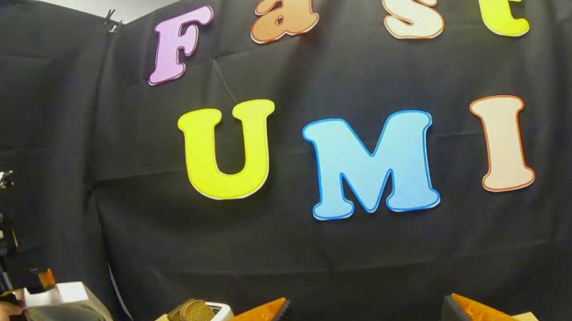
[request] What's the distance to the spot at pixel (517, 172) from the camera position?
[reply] 64.2 centimeters
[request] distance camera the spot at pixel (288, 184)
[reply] 87.8 centimeters
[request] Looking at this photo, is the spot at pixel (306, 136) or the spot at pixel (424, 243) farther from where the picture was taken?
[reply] the spot at pixel (306, 136)
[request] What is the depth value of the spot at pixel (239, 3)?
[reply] 102.4 centimeters
